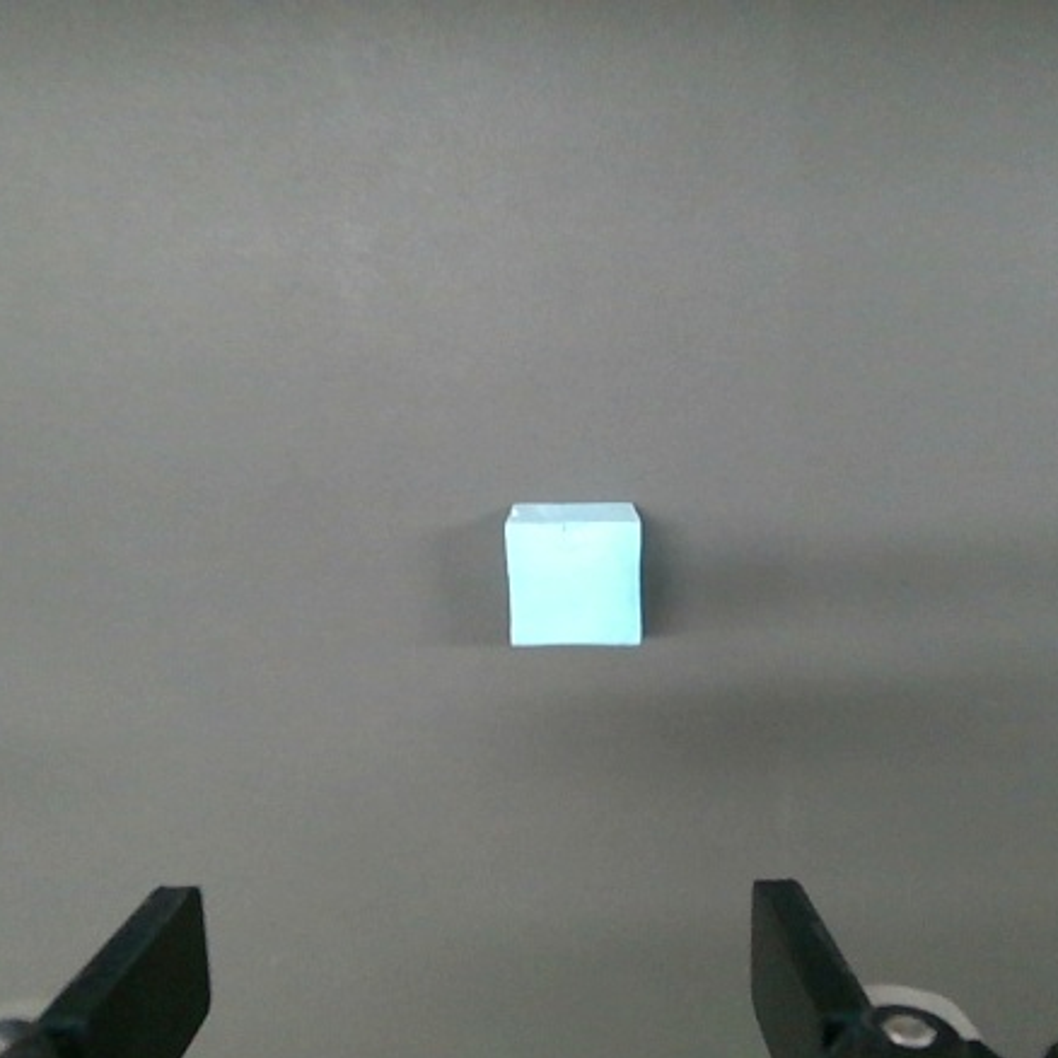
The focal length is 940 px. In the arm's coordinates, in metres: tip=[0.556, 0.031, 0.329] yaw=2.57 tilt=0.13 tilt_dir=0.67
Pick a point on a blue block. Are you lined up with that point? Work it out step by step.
Blue block: at (576, 573)
Where the gripper would land: (544, 599)
Gap right in the image ≈ 0.014 m
Gap up in the image ≈ 0.012 m
Image right, in the arm's axes = (cos(yaw), sin(yaw)) = (cos(2.57), sin(2.57)) = (-0.841, 0.541)
Image up, in the arm's axes = (-sin(yaw), cos(yaw)) = (-0.541, -0.841)
Move = gap right × image right + gap up × image up = 0.014 × (-0.841, 0.541) + 0.012 × (-0.541, -0.841) = (-0.018, -0.003) m
Goal = tip + move = (0.556, 0.031) + (-0.018, -0.003) = (0.538, 0.028) m
Length of the move = √((-0.018)² + (-0.003)²) = 0.018 m
Lined up (within 0.02 m)? 0.018 < 0.02, so yes
